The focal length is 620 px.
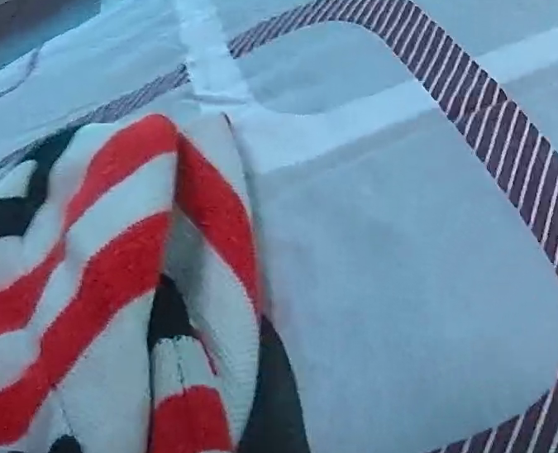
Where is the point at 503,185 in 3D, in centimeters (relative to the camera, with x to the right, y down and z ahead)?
(7.3, -1.5, 19.0)

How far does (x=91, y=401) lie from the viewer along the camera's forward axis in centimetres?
11.9

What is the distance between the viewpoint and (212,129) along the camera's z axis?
0.781 feet

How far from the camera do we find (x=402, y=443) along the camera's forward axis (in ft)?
0.481

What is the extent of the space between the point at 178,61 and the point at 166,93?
0.030 meters

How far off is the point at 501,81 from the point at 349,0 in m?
0.107

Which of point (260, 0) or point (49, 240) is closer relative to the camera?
point (49, 240)

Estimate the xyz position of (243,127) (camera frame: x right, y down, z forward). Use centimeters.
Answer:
(-1.4, -4.2, 26.0)

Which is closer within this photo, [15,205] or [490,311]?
[490,311]

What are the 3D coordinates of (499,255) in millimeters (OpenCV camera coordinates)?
(65, 6, 174)

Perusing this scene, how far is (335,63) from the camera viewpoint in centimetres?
26.6

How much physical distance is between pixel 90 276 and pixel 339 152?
0.109 metres

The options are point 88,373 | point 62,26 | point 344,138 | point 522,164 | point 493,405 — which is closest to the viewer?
point 88,373

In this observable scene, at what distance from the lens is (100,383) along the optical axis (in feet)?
0.399

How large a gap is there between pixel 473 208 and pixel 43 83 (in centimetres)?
29.5

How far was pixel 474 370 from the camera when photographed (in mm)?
153

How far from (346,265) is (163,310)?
6.3cm

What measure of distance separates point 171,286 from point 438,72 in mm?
141

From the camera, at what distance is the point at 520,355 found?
0.151 meters

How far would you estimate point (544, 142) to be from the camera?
0.195 m

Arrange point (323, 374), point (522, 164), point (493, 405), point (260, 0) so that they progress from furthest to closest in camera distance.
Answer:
point (260, 0) > point (522, 164) > point (323, 374) > point (493, 405)

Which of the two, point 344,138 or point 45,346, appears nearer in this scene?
point 45,346

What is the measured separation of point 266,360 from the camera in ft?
0.571
